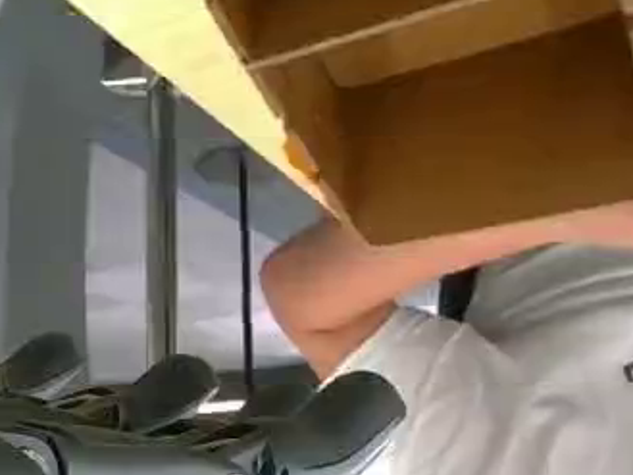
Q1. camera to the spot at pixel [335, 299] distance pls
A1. 74.9 centimetres

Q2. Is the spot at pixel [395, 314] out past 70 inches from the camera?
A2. no

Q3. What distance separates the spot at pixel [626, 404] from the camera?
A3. 80.7 centimetres

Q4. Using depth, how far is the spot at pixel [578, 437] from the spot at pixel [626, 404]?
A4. 5.7 centimetres

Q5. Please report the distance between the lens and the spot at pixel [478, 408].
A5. 77.5 centimetres

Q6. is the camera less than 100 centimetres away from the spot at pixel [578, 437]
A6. yes

